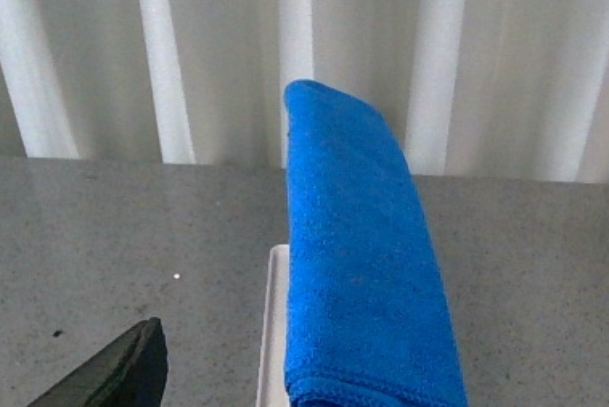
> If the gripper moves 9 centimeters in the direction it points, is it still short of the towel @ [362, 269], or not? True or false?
true
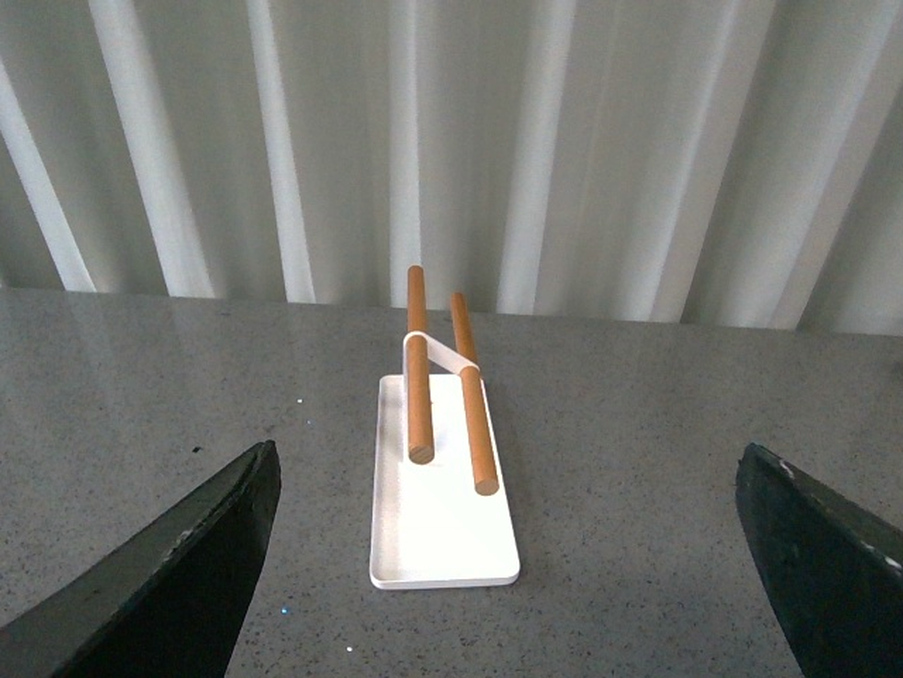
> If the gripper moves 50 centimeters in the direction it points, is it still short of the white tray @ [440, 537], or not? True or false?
false
